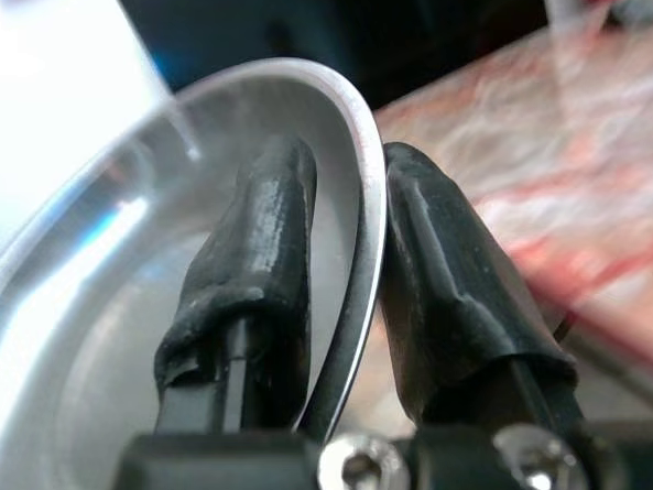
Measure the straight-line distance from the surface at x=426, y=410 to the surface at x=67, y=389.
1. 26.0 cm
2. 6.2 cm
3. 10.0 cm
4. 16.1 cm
4.
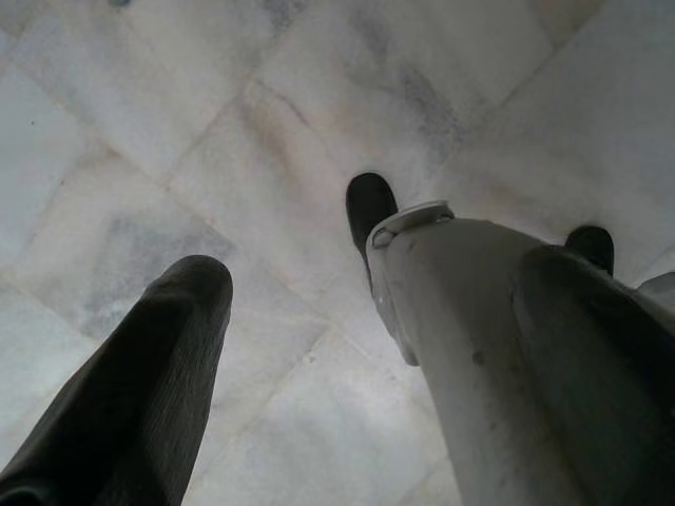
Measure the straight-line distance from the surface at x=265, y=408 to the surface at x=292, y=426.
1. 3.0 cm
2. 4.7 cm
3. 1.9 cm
2.
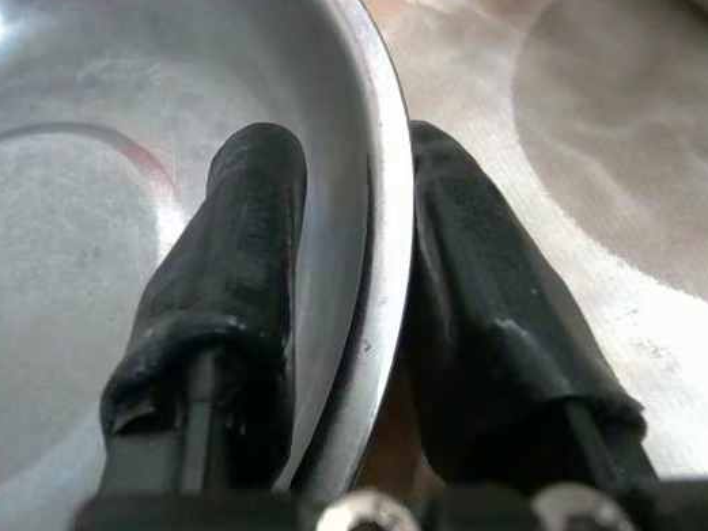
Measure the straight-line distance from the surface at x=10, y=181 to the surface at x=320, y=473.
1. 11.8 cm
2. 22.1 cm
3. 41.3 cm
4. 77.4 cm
1.
